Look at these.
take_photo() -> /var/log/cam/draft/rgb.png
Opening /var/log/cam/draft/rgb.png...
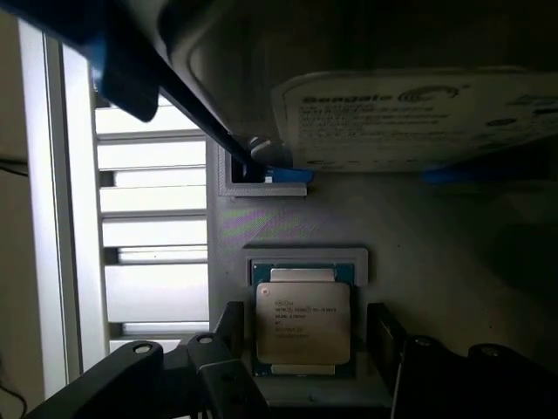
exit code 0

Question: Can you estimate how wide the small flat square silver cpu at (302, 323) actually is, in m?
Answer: Around 0.042m, I'd say.

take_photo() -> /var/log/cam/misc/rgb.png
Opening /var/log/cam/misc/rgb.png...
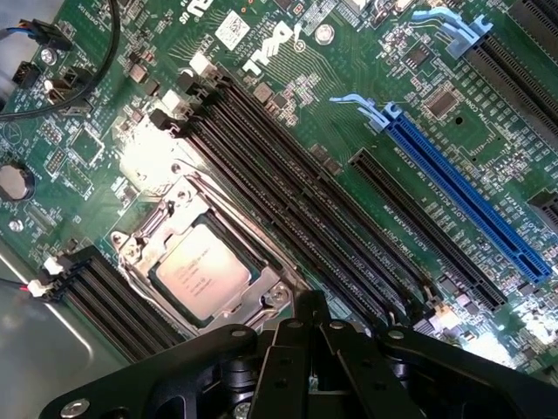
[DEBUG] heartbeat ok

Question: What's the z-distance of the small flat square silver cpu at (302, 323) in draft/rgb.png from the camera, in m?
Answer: Looks like 0.151m.

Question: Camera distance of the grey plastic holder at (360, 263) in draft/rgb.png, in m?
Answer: Depth: 0.152m.

